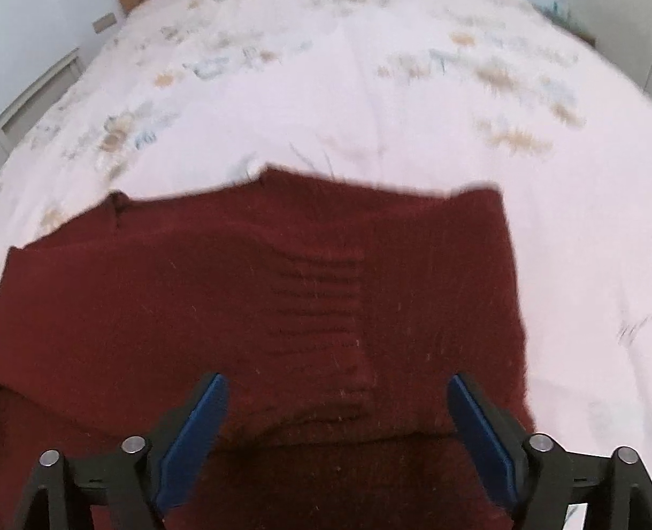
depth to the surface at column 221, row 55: 55 cm
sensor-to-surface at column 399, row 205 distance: 24 cm
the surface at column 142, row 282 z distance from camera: 24 cm
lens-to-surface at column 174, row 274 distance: 24 cm
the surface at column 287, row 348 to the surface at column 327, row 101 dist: 29 cm
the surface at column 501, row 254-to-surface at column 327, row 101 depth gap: 16 cm
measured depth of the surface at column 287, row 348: 19 cm
